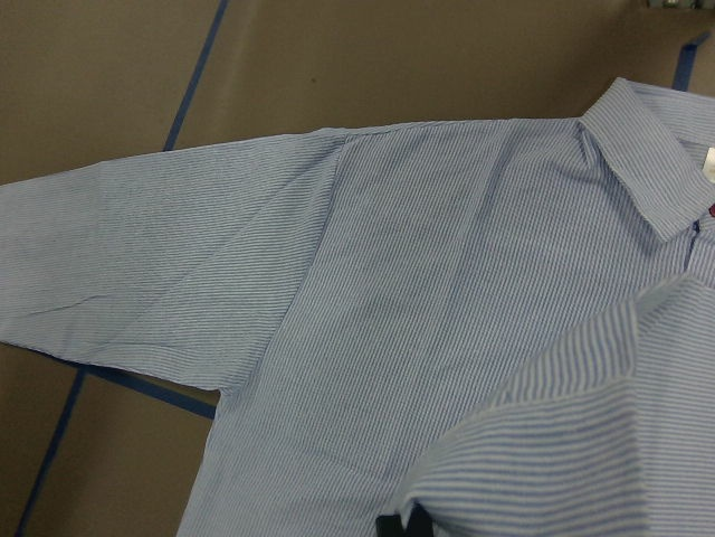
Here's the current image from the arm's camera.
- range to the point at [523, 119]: 384 mm
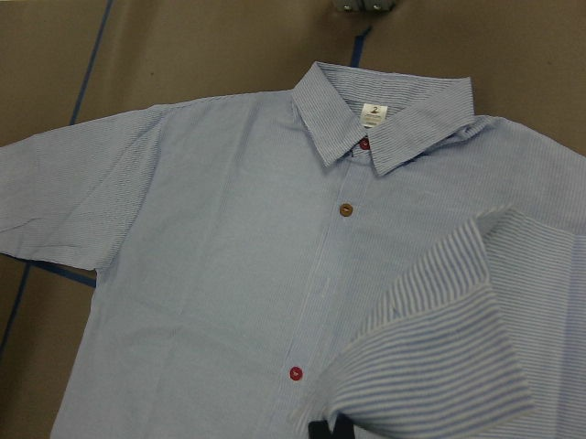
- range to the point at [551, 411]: 319 mm
